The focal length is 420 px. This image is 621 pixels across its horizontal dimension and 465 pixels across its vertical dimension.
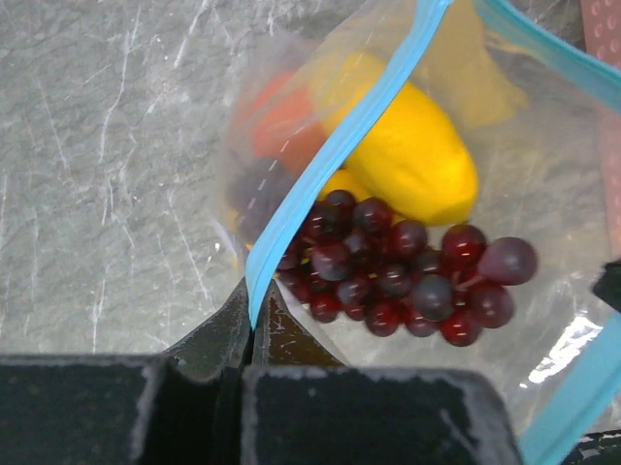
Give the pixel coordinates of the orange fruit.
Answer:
(285, 121)

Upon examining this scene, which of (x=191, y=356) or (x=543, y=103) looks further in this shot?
(x=543, y=103)

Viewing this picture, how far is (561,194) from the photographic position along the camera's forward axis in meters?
0.336

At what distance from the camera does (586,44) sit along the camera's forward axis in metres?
0.318

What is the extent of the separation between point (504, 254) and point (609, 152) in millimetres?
211

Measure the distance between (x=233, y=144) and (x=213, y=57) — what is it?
0.074 meters

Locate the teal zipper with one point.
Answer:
[334, 160]

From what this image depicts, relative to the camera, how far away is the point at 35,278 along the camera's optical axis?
36.6 cm

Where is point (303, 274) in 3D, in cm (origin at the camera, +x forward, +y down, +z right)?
(22.3, 2.2, -0.4)

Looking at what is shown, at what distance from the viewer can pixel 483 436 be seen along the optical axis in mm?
32

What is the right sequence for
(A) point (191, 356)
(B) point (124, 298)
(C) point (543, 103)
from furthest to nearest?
1. (B) point (124, 298)
2. (C) point (543, 103)
3. (A) point (191, 356)

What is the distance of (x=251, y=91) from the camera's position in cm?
33.5

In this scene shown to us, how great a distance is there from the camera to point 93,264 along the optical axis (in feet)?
1.187

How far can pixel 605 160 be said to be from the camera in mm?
324

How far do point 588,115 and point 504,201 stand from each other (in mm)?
85

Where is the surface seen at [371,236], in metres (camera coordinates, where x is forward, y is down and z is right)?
(0.216, 0.002, 0.030)

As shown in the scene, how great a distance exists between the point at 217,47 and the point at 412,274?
24.9 centimetres

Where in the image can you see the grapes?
[397,271]

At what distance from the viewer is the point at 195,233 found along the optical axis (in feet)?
1.162

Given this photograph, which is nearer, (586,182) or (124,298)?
(586,182)
